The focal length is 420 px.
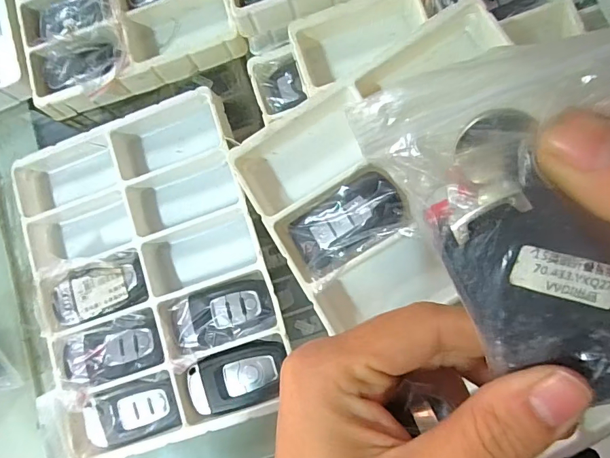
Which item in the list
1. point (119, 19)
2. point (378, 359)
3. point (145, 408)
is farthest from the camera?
point (119, 19)

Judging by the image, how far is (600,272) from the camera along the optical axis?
0.097 m

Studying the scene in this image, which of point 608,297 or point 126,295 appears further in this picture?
point 126,295

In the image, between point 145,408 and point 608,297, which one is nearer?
point 608,297

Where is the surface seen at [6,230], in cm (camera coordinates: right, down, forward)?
(-25.0, 0.1, 35.4)

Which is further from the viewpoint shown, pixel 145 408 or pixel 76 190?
pixel 76 190

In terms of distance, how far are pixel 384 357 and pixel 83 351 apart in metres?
0.272

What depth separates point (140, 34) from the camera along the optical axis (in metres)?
0.348

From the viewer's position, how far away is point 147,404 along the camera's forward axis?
30.4 centimetres

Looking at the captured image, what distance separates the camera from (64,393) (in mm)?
303

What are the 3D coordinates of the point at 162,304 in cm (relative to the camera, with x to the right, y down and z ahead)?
(-10.4, 5.5, 31.0)

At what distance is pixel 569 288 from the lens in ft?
0.323

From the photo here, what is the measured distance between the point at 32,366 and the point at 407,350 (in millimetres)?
336

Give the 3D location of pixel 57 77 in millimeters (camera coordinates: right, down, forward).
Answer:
(-201, -123, 343)

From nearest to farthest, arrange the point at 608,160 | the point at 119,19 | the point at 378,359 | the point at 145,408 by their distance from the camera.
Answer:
the point at 608,160
the point at 378,359
the point at 145,408
the point at 119,19

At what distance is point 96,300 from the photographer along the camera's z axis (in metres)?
0.317

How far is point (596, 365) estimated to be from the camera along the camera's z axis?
0.104 meters

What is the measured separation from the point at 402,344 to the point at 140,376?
24.4cm

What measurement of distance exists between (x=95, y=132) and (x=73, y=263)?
4.14 inches

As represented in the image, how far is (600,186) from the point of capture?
9.0cm

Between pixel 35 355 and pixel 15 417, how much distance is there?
49 millimetres

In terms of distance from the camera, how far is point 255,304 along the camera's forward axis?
0.301 meters

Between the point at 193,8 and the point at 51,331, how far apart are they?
27.7 centimetres
